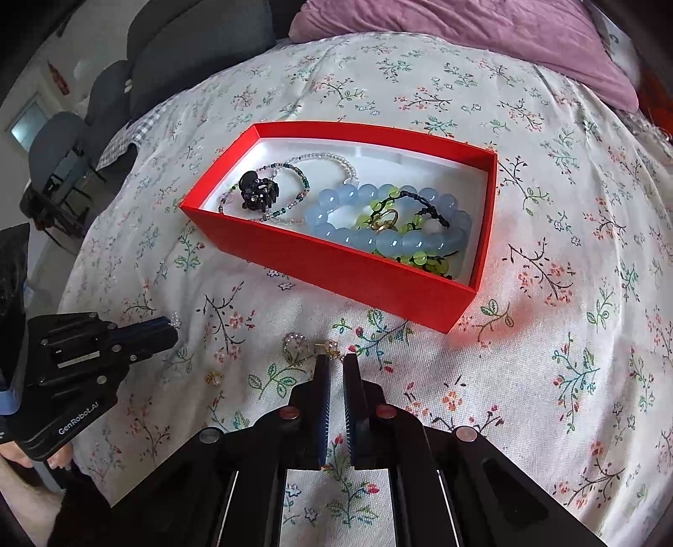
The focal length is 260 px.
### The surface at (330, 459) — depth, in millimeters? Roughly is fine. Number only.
112

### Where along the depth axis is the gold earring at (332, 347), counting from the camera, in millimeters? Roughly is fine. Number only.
140

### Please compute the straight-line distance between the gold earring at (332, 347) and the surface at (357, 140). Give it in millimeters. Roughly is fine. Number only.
133

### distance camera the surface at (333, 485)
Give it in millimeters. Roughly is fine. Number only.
103

